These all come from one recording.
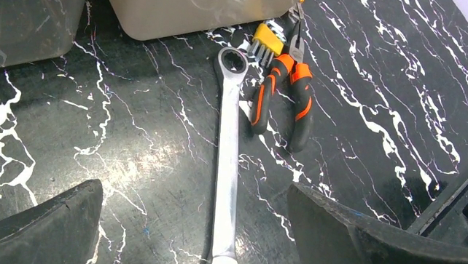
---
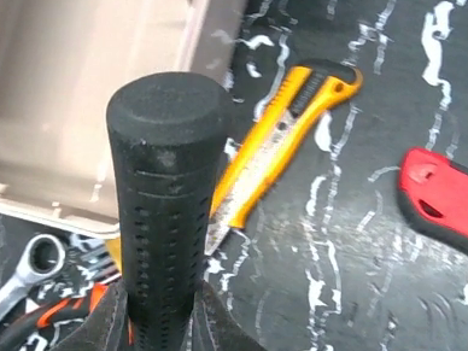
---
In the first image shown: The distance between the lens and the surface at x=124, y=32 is 0.264 m.
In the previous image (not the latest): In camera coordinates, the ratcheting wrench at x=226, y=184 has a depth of 0.251 m.
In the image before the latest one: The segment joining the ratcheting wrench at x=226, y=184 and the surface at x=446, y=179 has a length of 0.305 m.
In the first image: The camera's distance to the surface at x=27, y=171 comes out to 0.190 m.
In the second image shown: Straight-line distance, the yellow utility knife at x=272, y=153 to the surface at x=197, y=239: 0.226 m.
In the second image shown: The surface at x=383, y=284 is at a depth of 0.316 m.
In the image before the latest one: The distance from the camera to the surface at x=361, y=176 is 0.337 m.
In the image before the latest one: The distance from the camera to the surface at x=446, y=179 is 0.406 m.
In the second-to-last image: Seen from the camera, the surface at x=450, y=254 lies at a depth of 0.067 m.
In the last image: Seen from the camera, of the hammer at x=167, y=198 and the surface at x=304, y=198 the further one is the surface at x=304, y=198.
